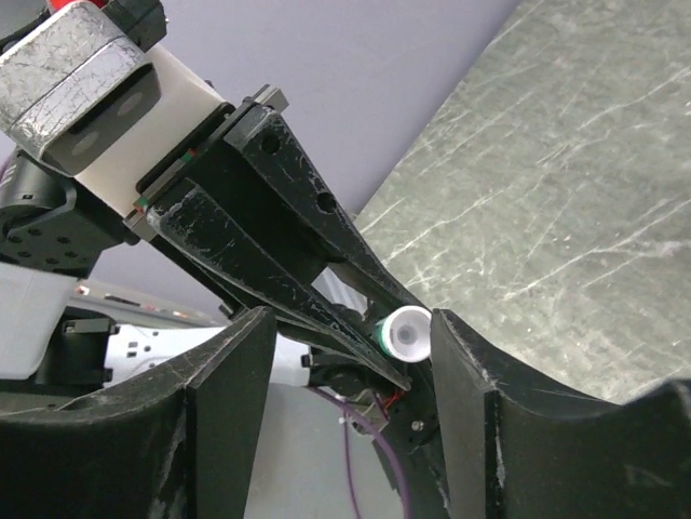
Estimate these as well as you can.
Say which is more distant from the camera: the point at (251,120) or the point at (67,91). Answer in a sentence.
Given the point at (251,120) and the point at (67,91), the farther one from the lens is the point at (251,120).

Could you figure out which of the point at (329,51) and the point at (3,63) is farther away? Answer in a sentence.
Of the point at (329,51) and the point at (3,63), the camera is farther from the point at (329,51).

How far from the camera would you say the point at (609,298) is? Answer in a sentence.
The point at (609,298) has a depth from the camera of 422 mm.

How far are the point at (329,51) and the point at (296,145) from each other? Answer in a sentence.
The segment joining the point at (329,51) and the point at (296,145) has a length of 493 mm.

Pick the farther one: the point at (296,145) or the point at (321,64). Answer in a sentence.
Between the point at (296,145) and the point at (321,64), the one lying at greater depth is the point at (321,64).

